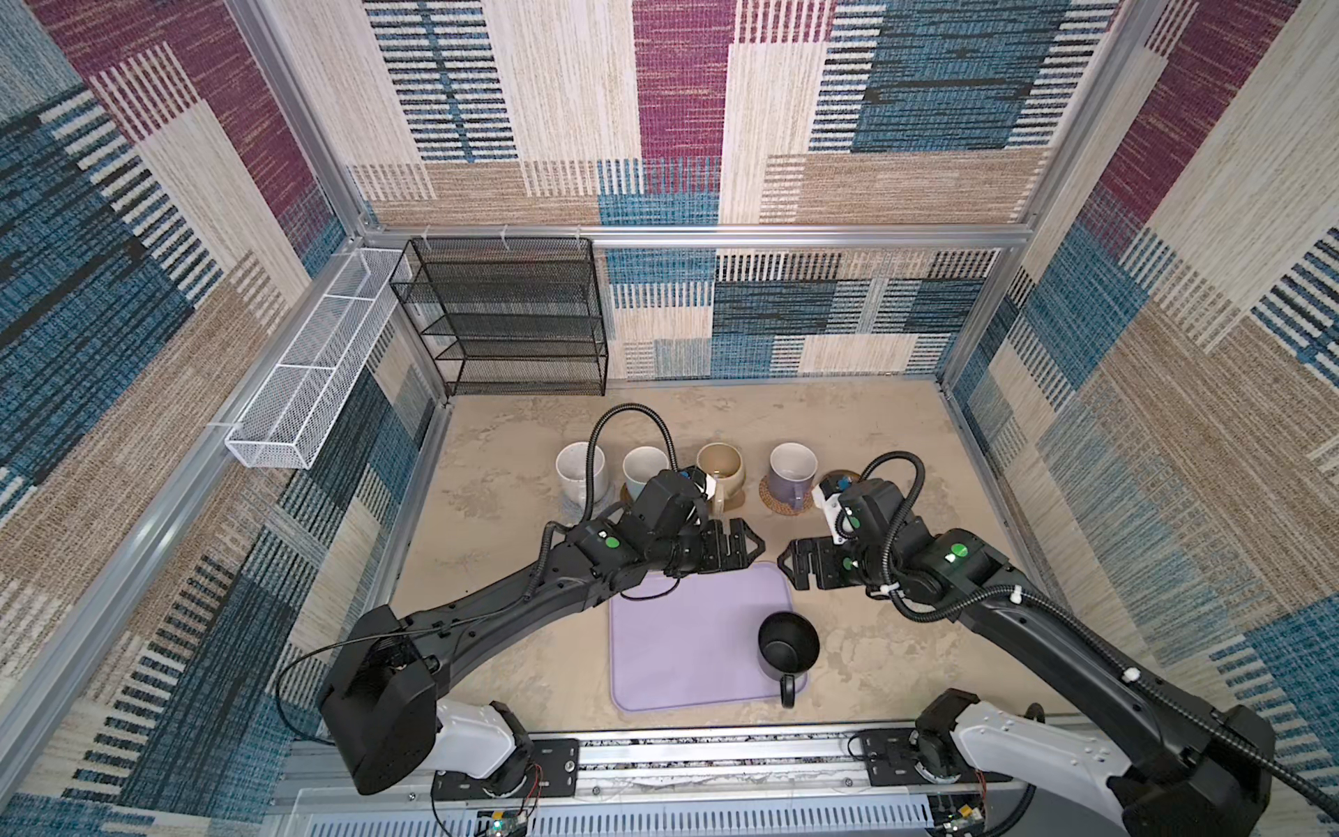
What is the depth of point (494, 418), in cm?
117.4
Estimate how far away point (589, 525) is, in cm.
59.4
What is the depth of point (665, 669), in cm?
82.1
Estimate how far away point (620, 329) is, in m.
1.154
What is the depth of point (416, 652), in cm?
43.0
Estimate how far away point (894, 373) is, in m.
1.268
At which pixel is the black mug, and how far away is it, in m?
(789, 643), 0.838 m
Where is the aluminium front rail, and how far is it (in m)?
(796, 780), 0.740 m
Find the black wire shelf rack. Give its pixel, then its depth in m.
(494, 316), 1.115 m
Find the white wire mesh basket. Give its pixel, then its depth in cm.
(332, 342), 81.4 cm
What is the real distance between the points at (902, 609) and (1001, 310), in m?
0.802
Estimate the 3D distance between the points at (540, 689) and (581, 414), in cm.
56.3
